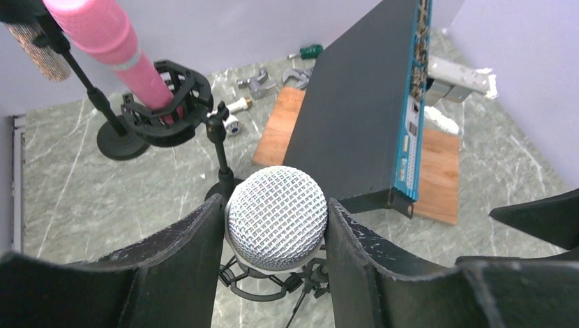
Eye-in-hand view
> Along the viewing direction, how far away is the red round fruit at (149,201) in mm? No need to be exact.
red round fruit not found
